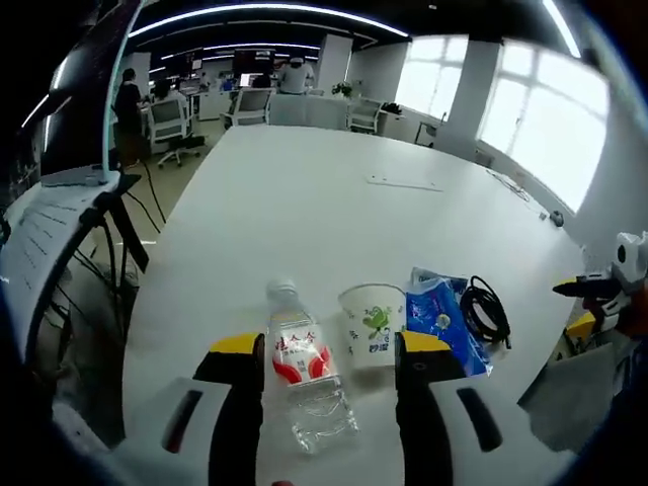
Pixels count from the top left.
distance from camera to the point at <226, 78>?
~3.657 m
distance from camera to the point at <168, 197>?
~1.566 m
distance from camera to the point at <179, 221>?
~0.306 m
distance from camera to the point at <301, 98>?
~0.947 m
